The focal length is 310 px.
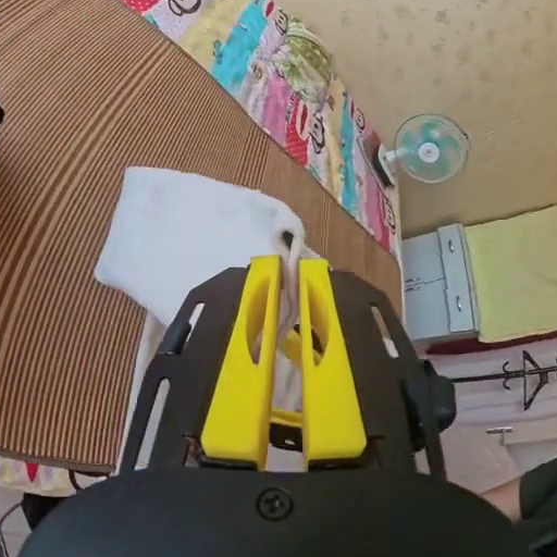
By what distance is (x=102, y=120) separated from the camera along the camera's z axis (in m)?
0.392

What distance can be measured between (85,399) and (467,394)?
93.87 inches

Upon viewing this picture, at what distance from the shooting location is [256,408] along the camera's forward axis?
0.070 m

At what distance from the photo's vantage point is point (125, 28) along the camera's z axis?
1.393ft

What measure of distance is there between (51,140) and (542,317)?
2382 mm

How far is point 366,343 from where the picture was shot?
85mm

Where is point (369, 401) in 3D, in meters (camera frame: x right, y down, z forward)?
(0.022, 0.031, 0.071)

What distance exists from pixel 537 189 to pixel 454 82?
1.139 metres

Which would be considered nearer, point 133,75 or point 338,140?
point 133,75

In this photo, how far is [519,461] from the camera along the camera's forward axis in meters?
1.489

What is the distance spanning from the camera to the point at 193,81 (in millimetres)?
553

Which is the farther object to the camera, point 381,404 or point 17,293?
point 17,293

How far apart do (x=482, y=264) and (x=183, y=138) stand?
2.102m

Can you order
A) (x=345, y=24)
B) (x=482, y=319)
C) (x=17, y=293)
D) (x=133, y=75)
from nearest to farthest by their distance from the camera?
1. (x=17, y=293)
2. (x=133, y=75)
3. (x=345, y=24)
4. (x=482, y=319)

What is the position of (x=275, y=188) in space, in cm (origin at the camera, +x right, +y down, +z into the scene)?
(-0.7, -21.4, 71.3)

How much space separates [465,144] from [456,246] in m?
0.987

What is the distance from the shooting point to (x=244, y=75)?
69.9 centimetres

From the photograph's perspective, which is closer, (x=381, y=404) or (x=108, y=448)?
(x=381, y=404)

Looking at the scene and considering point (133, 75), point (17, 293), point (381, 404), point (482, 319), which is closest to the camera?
point (381, 404)

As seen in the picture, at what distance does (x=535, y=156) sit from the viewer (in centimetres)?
137.4

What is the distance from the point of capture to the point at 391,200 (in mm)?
1404

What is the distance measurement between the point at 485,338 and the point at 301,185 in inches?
66.66

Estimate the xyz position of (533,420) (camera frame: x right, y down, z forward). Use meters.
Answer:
(1.746, 1.007, 1.537)
